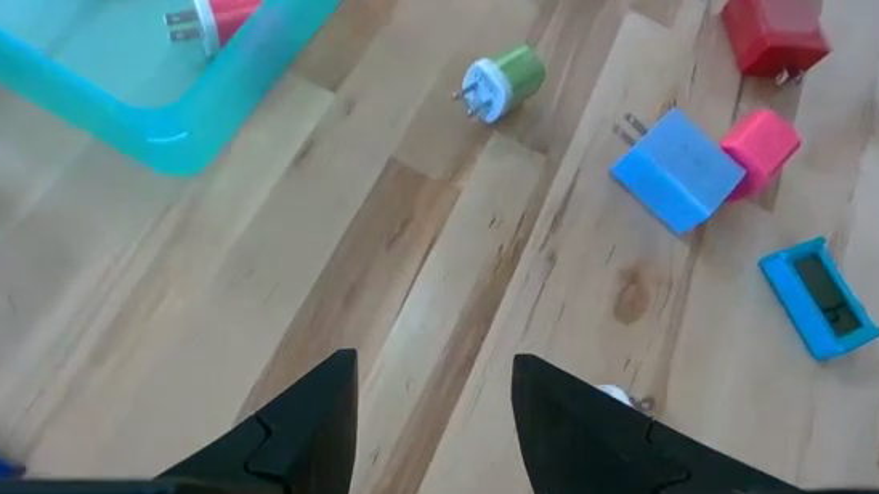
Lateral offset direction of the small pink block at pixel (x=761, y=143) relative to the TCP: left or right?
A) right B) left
A
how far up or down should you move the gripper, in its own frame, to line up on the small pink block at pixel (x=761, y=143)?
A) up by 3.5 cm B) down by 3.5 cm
A
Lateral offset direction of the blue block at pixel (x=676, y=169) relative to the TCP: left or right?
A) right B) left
A
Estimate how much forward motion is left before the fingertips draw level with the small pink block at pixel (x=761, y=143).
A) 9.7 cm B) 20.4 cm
B
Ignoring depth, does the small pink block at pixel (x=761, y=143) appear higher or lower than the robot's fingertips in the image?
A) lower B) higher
B
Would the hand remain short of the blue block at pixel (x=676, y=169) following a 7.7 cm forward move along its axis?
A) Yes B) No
A
